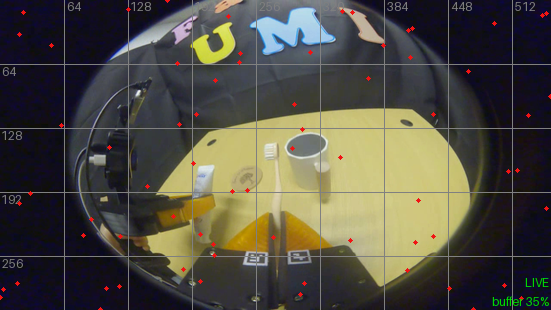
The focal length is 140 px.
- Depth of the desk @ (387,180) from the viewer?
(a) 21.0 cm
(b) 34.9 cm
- a
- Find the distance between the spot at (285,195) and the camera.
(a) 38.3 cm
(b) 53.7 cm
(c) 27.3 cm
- c
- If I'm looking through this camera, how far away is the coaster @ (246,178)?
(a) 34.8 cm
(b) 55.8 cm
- a
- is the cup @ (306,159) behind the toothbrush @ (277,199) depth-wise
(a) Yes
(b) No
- a
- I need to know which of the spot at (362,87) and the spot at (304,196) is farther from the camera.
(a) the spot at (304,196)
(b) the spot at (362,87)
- b
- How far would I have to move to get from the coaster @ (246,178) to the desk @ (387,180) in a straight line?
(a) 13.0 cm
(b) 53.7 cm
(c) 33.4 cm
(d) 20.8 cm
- c
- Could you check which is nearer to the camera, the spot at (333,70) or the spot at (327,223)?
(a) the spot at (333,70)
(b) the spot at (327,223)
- b
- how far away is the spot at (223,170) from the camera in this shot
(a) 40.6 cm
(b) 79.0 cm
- a
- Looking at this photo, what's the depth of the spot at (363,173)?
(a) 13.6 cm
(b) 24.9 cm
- b
